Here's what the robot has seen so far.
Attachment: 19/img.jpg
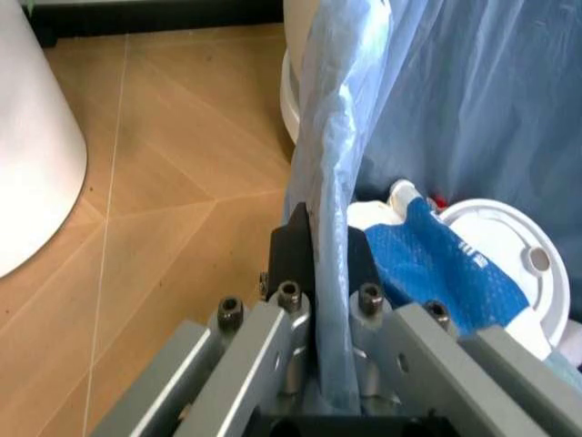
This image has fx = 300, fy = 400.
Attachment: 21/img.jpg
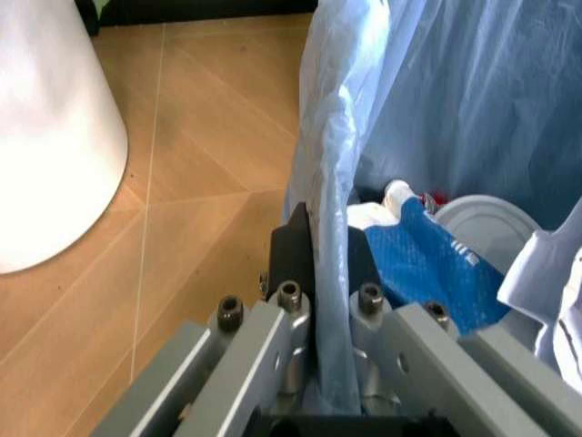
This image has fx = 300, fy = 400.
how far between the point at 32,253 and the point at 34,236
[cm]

Approximately 3.3 cm.

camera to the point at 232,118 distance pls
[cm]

Approximately 65.7 cm.

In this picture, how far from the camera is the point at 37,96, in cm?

Approximately 37.5 cm.

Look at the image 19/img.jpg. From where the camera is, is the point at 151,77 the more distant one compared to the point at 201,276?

Yes.

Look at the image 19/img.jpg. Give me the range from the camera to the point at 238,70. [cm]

Approximately 72.8 cm.

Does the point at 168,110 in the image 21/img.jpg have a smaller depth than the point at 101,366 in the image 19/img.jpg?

No.

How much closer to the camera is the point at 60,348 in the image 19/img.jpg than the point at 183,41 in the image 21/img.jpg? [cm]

32.0 cm.

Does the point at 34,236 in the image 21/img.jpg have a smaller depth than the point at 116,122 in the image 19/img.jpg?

Yes.

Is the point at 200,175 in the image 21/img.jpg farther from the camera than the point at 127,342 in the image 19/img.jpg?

Yes.

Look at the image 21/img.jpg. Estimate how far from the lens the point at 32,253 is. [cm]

Approximately 47.5 cm.

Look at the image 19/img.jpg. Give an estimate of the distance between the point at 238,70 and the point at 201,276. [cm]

Approximately 41.7 cm.

